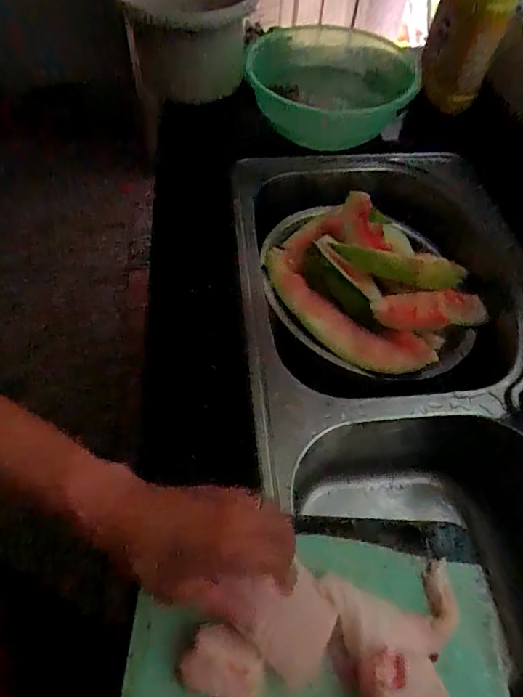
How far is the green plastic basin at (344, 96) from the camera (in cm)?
82.5
